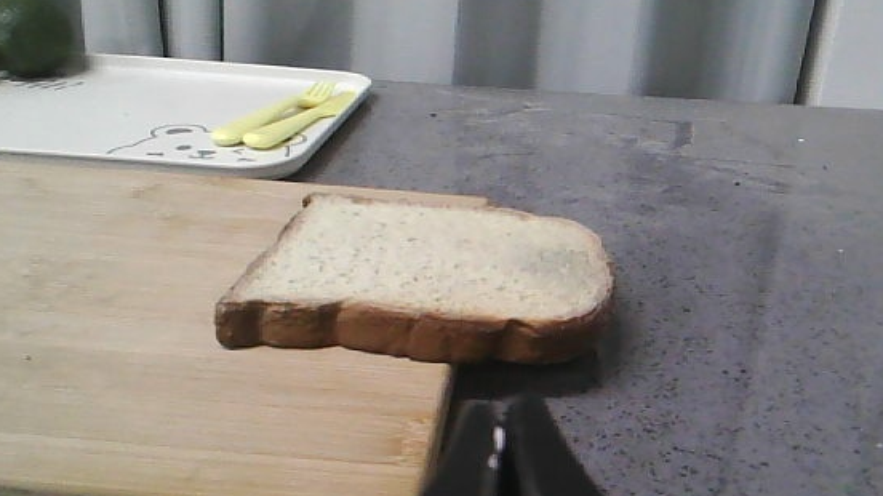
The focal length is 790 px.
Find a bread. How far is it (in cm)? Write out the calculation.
Location: (431, 280)
Opposite edges: (250, 266), (612, 291)
Apparent size = sqrt((612 - 250)**2 + (291 - 266)**2) = 363 px
Physical size ~ 13.6 cm
Depth = focal length * physical size / apparent size = 790 * 13.6 / 363 = 29.6 cm
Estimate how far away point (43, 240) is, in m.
0.346
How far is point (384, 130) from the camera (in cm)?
59.7
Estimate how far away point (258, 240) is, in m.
0.358
